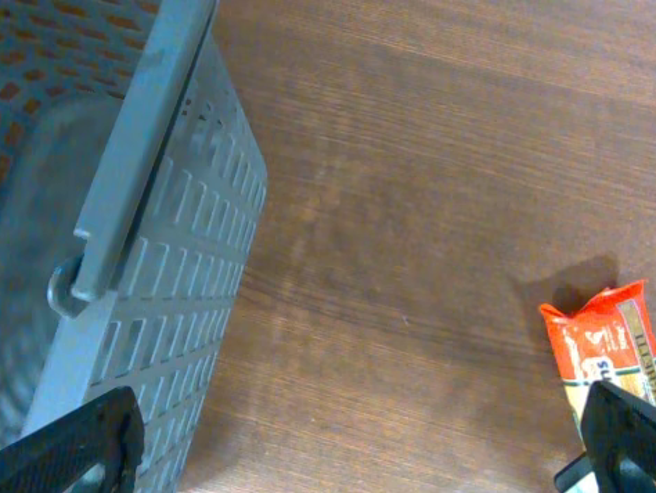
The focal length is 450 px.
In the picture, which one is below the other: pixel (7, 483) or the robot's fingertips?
Pixel (7, 483) appears below the robot's fingertips in the picture.
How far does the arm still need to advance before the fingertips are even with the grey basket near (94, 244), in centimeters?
5.7 centimeters along the approach axis.
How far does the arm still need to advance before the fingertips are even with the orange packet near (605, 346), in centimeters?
22.5 centimeters along the approach axis.
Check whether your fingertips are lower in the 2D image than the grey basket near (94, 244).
Yes.
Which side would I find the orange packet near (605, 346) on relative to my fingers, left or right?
Right, as far as I can tell.
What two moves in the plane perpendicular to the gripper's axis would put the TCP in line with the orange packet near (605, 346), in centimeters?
It's 19.7 centimeters to the right and 16.1 centimeters down in the gripper's frame.
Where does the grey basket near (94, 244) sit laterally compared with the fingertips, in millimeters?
Just about 85 millimeters to the left.
